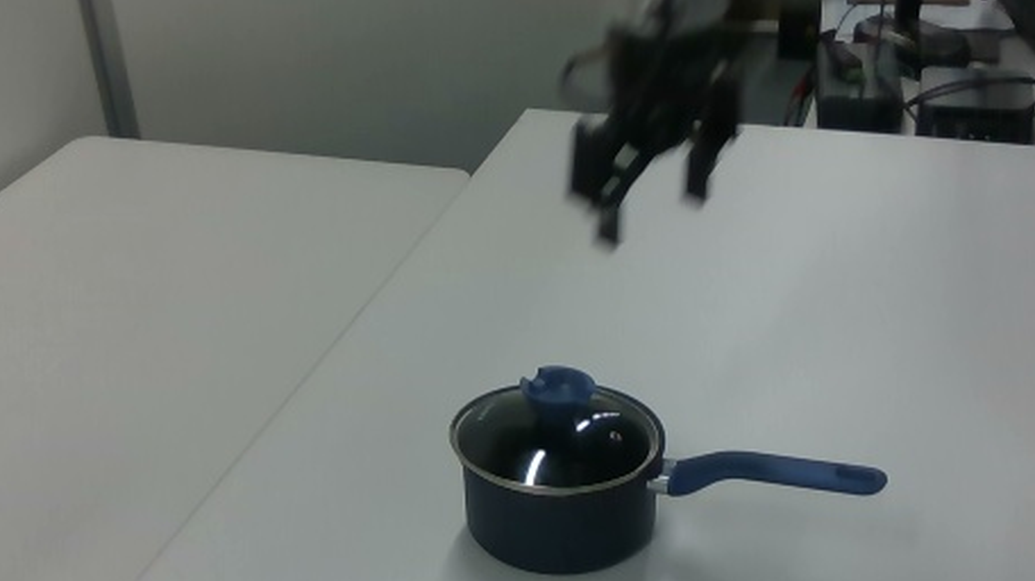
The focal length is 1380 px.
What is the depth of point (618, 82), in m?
0.95
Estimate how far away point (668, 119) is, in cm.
98.0
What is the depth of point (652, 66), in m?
0.93
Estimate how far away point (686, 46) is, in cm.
91.6
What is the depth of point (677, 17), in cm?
89.5
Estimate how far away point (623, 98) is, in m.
0.95
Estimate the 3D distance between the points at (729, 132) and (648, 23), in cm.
15.8
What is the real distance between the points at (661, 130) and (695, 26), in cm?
7.3
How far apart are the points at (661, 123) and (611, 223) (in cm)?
8.0
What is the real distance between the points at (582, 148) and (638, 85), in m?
0.06
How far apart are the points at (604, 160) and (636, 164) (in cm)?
3.0
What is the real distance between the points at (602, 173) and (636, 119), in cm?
4.3
